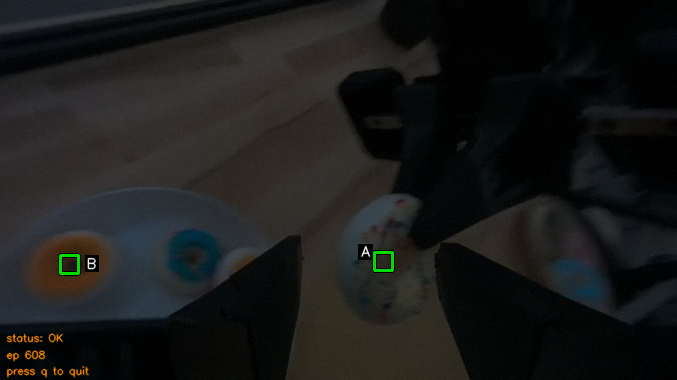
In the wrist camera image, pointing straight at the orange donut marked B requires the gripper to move down.
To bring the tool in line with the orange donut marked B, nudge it left.
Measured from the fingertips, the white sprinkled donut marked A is 1 cm away.
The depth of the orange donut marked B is 21 cm.
